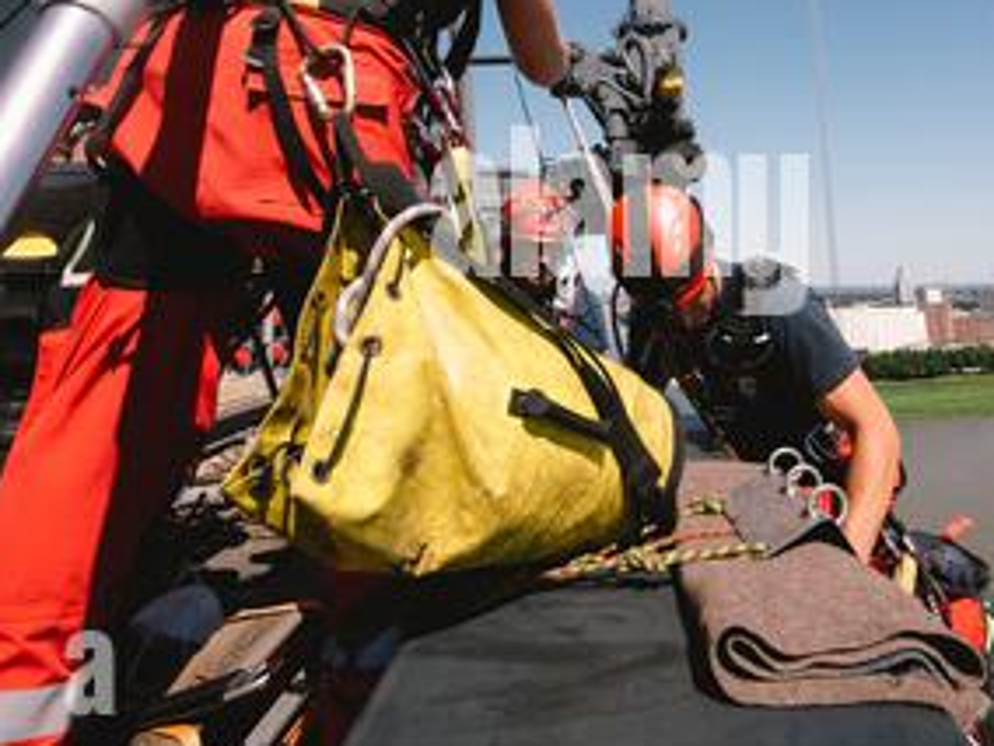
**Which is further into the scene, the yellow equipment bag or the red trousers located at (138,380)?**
Farther: the red trousers

